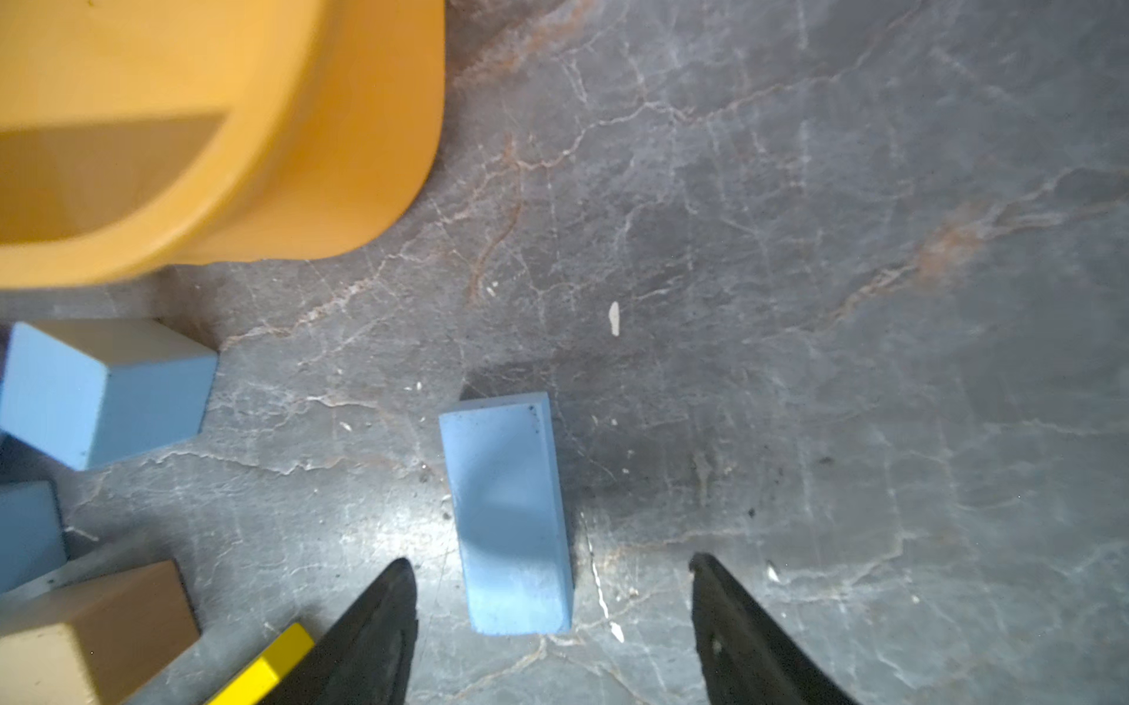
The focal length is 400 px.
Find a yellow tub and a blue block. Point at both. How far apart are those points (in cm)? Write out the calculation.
Yellow tub: pixel (256, 157), depth ~ 5.2 cm
Blue block: pixel (500, 449), depth ~ 10.6 cm
Offset in the image plane ~ 5.5 cm
Depth offset = 10.6 - 5.2 = 5.4 cm
Total distance = sqrt(offset in the image plane**2 + depth offset**2) = sqrt(5.5**2 + 5.4**2) = 7.7 cm
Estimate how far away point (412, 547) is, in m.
0.128
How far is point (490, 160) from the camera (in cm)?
11.2
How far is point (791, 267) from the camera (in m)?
0.105
